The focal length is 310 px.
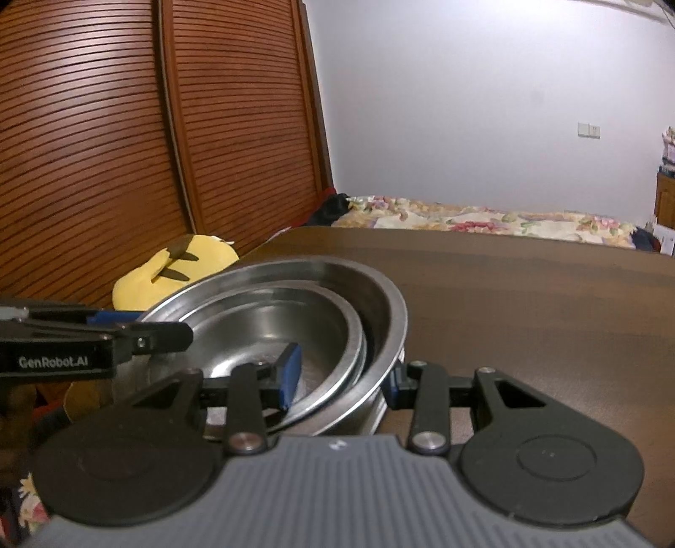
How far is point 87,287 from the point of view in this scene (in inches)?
23.85

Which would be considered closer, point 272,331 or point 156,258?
point 272,331

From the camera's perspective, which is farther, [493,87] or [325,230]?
[493,87]

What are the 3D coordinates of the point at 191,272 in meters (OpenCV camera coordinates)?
(-0.367, -0.016, 0.714)

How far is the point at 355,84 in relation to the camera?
194.4 centimetres

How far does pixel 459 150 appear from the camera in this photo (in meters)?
1.851

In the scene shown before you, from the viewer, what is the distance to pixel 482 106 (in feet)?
5.364

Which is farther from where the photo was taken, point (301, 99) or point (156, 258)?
point (301, 99)

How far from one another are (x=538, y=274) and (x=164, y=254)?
0.789m

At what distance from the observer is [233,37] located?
0.819 m

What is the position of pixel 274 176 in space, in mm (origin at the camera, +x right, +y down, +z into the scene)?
(-255, -399, 1157)

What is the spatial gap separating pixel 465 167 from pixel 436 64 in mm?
736

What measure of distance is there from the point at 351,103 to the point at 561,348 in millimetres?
2277

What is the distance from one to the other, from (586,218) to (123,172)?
1724 mm

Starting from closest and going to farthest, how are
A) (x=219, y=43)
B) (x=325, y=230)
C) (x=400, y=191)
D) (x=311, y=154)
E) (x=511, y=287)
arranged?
1. (x=511, y=287)
2. (x=325, y=230)
3. (x=219, y=43)
4. (x=311, y=154)
5. (x=400, y=191)

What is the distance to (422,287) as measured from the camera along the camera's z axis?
31.9 cm

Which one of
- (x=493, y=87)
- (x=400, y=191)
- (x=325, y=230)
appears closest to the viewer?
(x=325, y=230)

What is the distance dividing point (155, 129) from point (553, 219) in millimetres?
1534

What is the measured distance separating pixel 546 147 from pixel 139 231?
2.173 meters

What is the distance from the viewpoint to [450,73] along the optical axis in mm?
1617

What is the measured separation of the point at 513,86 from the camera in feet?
4.817

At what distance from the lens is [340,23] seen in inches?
68.28

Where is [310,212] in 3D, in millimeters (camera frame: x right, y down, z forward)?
(-130, -296, 1372)
